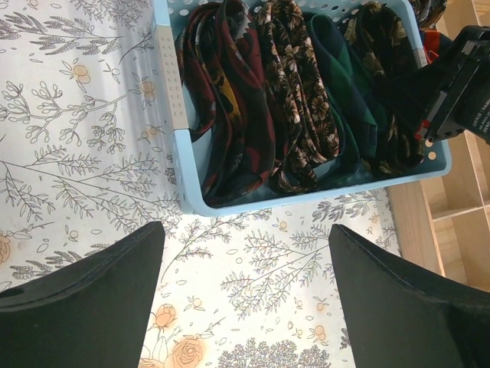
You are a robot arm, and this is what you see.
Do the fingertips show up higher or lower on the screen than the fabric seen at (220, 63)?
lower

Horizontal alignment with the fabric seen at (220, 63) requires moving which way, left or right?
left

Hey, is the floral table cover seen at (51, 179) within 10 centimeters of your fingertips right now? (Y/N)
N

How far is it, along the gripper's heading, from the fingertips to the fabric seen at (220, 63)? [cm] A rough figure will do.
~20 centimeters

